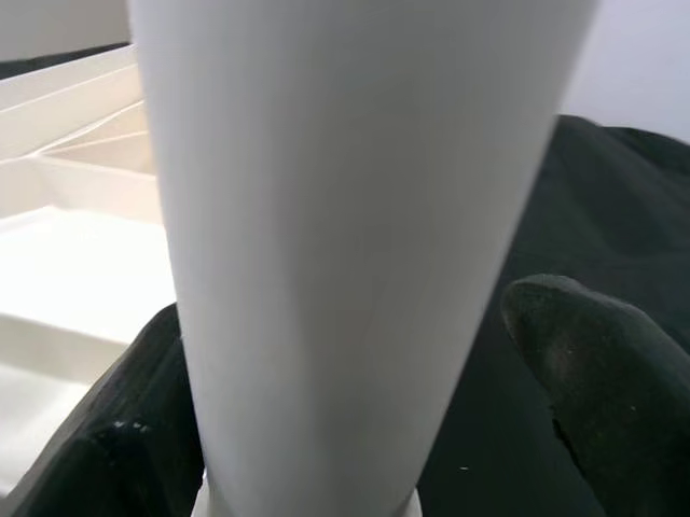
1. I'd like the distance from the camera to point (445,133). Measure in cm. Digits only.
4.1
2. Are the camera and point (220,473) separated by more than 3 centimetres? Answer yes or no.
Yes.
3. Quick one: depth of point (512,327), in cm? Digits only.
9.6
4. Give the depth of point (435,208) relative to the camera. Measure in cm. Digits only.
4.5
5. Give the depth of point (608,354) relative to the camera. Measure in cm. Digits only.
7.0
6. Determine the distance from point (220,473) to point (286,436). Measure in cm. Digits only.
1.7
